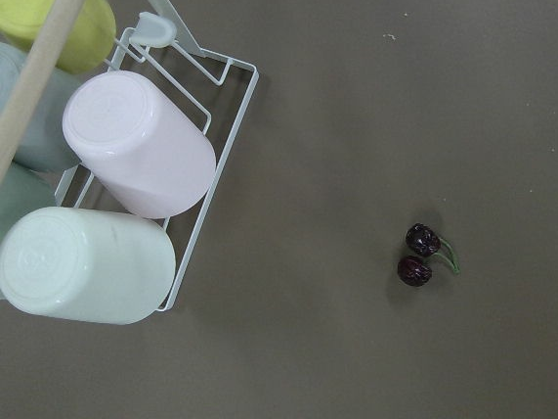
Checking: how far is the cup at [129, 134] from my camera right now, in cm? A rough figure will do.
24
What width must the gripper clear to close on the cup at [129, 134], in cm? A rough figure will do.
6
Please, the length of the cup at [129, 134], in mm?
100
